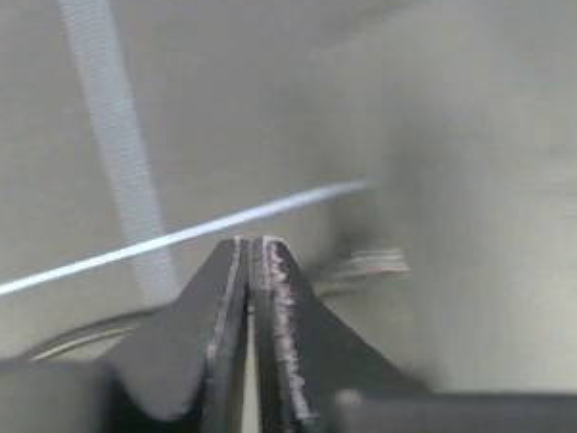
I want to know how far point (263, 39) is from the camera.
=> about 22.6 centimeters
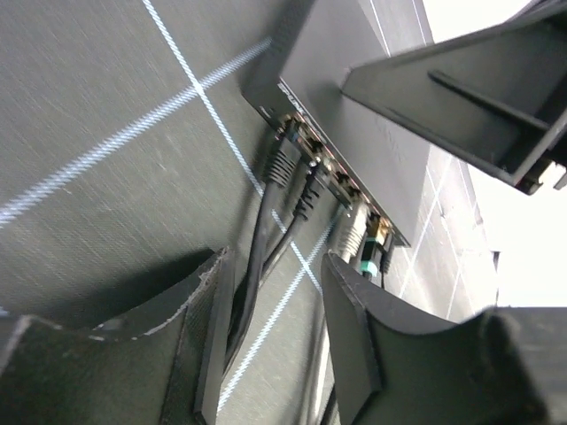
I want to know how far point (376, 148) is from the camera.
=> about 21.6 centimeters
